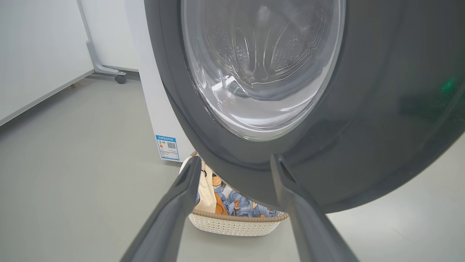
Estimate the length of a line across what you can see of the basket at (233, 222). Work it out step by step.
Physical size ≈ 21.2 cm
Endpoints: (191, 222), (278, 224)
Size in the image = √((278 - 191)² + (224 - 222)²) = 87 px
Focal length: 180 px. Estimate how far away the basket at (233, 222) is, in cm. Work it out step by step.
Distance = focal length · physical size / size in the image = 180 · 21.2 / 87 = 43.9 cm
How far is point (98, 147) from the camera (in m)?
0.677
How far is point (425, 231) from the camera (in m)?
0.538
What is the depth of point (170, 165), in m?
0.651
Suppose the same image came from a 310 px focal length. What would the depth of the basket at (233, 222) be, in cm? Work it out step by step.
Distance = focal length · physical size / size in the image = 310 · 21.2 / 87 = 75.5 cm
